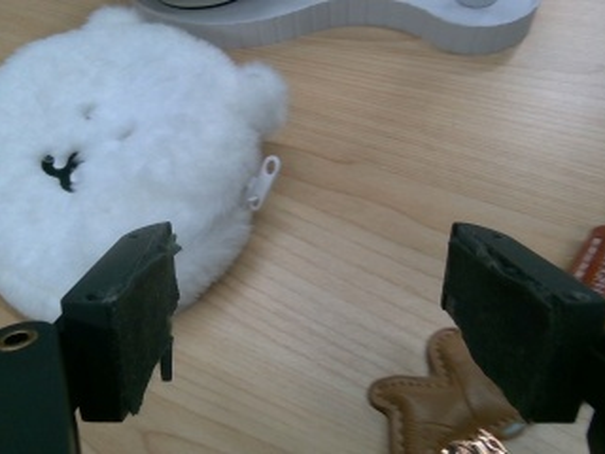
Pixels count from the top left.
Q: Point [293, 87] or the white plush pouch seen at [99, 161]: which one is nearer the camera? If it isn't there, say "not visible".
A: the white plush pouch seen at [99, 161]
